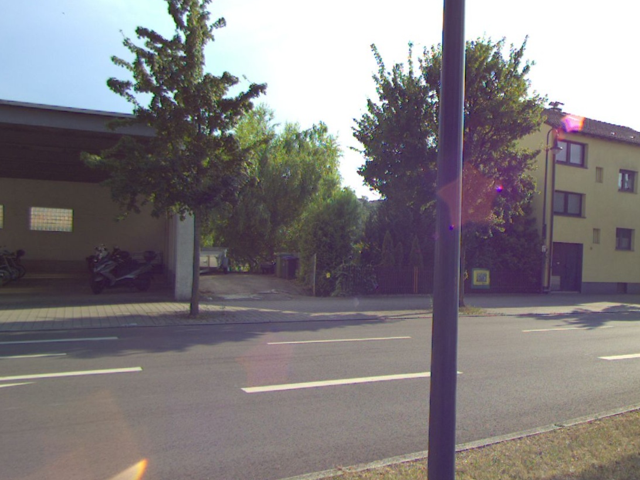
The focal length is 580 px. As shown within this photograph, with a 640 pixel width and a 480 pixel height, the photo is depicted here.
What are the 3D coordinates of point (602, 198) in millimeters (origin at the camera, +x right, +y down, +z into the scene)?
(13302, -1929, 25883)

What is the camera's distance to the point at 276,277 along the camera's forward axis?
23.8 meters

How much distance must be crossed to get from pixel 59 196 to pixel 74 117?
19276 mm

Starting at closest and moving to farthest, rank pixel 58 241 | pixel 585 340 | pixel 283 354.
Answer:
1. pixel 283 354
2. pixel 585 340
3. pixel 58 241

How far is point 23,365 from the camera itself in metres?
7.97

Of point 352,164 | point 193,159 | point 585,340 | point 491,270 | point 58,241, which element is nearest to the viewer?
point 585,340

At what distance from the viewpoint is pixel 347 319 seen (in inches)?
542

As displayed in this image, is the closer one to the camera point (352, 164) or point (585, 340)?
point (585, 340)

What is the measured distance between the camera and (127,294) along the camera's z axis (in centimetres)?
1797

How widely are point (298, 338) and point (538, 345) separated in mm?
4298

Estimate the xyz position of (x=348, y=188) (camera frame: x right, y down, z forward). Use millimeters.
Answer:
(1318, -2235, 26208)

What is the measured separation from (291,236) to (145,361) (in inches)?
807

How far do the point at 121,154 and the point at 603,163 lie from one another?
21332mm

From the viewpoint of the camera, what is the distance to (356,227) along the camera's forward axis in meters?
26.5

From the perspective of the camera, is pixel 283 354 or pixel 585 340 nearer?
pixel 283 354

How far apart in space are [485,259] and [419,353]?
601 inches

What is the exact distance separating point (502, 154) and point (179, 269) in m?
10.5

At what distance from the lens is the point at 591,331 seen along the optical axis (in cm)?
1181

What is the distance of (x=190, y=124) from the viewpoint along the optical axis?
1461 cm

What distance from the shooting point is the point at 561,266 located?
2525 cm

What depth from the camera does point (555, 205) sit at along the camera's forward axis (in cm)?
2490

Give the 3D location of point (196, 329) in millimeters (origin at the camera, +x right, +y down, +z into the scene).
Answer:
(-2381, 1688, 11670)
